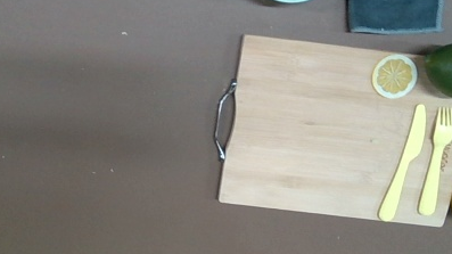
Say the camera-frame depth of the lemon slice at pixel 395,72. 57.4cm
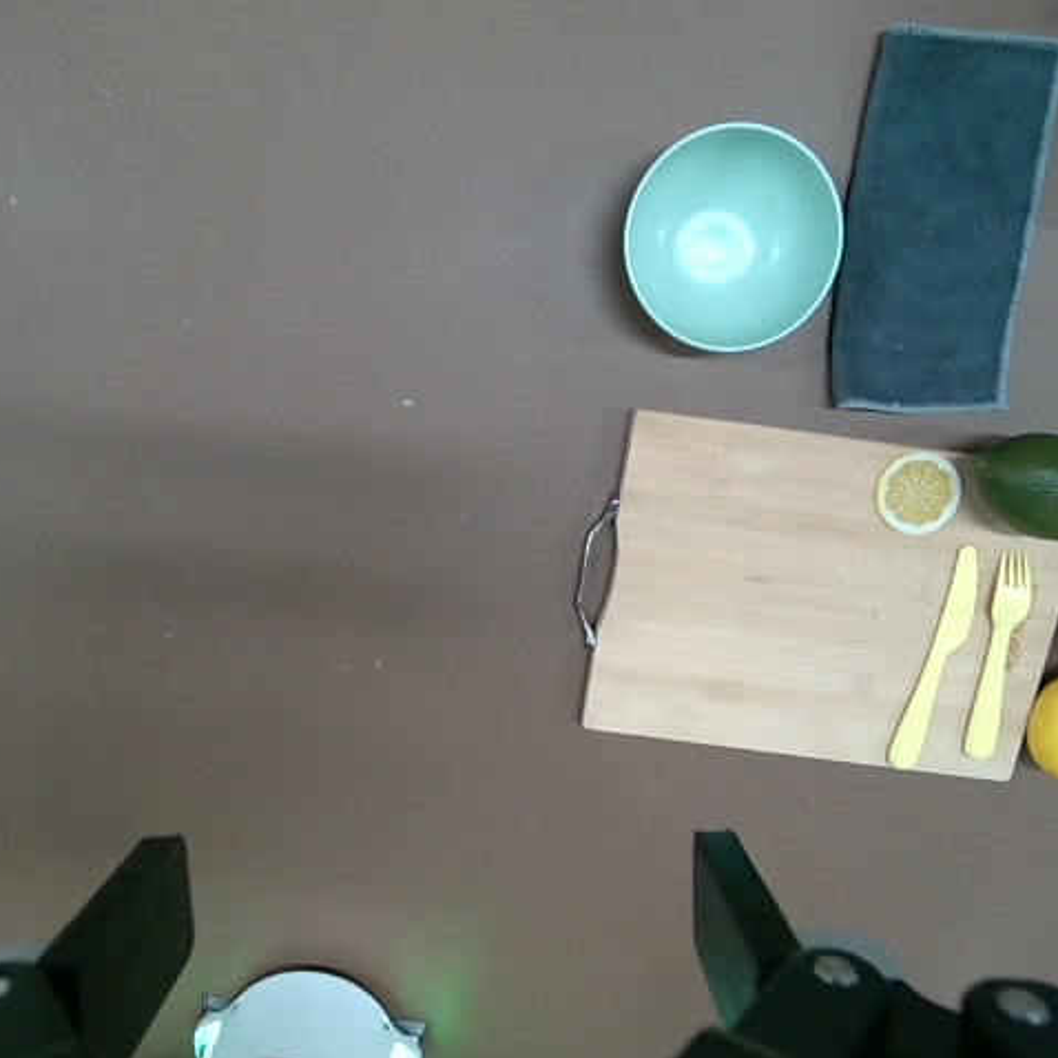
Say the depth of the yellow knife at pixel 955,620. 61.2cm
